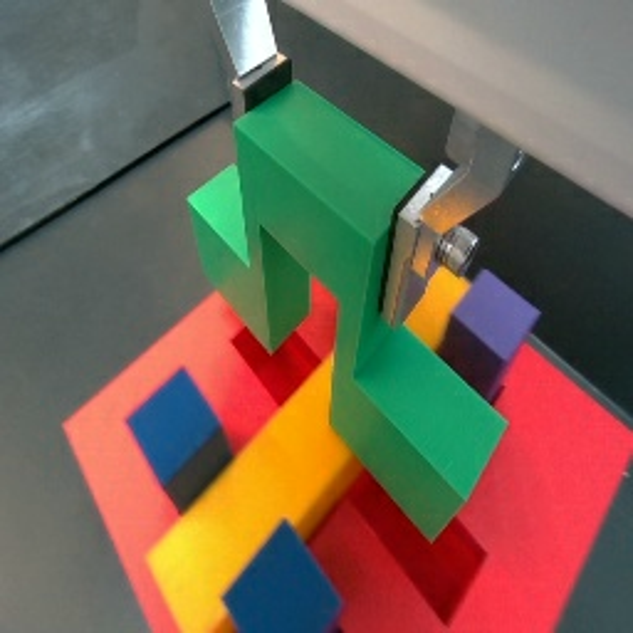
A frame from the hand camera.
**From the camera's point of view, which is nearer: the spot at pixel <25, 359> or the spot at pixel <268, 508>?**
the spot at pixel <268, 508>

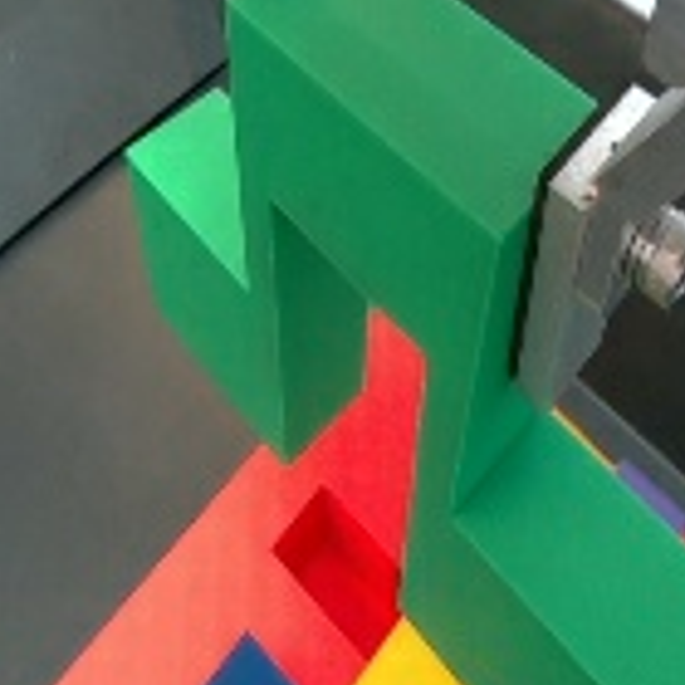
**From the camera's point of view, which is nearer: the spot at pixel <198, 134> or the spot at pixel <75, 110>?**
the spot at pixel <198, 134>

